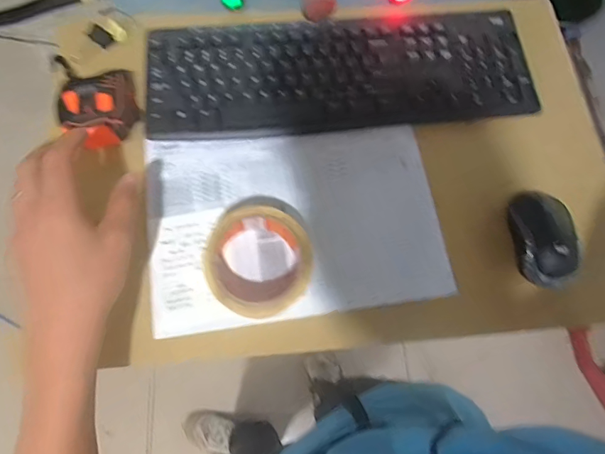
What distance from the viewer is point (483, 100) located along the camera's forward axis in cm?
47.7

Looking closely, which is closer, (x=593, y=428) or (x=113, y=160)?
(x=113, y=160)

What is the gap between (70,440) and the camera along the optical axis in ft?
0.975

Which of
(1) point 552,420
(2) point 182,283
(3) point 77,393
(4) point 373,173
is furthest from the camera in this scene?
(1) point 552,420

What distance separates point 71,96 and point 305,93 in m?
0.245

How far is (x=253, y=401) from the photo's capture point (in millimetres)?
1462

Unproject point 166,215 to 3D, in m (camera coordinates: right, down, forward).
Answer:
(-0.141, -0.013, 0.434)

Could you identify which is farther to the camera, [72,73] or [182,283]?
[72,73]

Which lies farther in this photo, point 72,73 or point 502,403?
point 502,403

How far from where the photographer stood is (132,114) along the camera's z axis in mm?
435

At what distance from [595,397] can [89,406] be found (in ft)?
5.398

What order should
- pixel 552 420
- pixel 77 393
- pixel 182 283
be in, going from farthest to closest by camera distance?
pixel 552 420 → pixel 182 283 → pixel 77 393

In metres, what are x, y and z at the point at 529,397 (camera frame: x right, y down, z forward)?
(0.716, 0.531, 1.486)

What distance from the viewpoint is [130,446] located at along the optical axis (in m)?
1.390

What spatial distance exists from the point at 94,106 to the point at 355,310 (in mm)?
338

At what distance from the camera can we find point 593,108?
5.627 ft

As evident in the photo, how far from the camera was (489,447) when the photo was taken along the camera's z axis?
0.340m

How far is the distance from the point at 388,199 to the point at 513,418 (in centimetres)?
130.4

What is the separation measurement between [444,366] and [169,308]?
1318mm

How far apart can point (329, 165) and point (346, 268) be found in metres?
0.110

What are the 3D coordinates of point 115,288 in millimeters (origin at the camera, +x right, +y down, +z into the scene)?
(-140, 45, 318)

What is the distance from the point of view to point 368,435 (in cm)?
47.7

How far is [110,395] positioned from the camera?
4.572 ft
